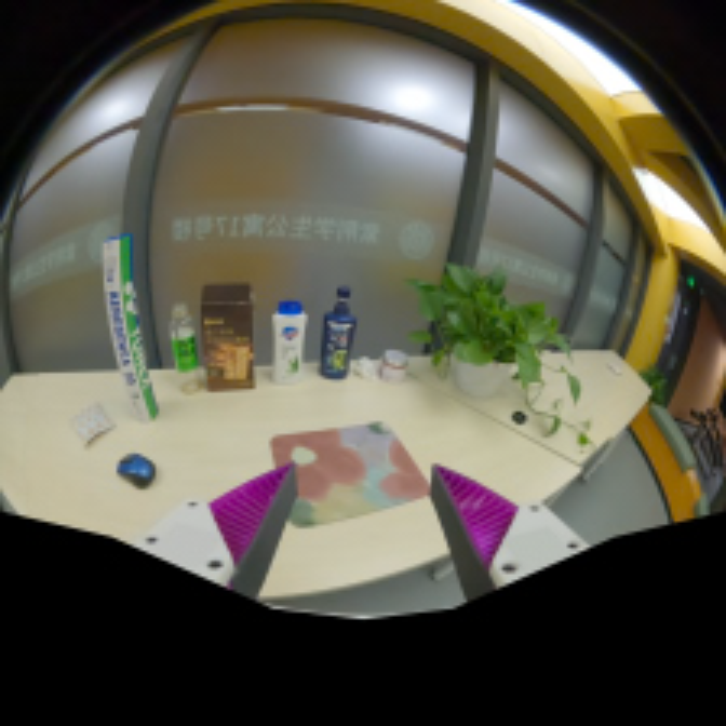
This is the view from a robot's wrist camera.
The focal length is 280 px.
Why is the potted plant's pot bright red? It isn't red; the pot is white.
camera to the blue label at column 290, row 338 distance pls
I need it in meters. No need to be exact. 0.63
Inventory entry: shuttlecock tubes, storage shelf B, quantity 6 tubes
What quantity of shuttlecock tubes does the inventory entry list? The entry lists 6 tubes.
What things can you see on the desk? There is a computer mouse, a floral mat, a tall tube, a brown box, some bottles, a small white packet and a potted plant.
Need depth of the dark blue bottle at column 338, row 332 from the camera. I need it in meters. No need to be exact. 0.67
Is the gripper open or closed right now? It is open.
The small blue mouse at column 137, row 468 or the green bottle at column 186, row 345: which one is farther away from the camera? green bottle
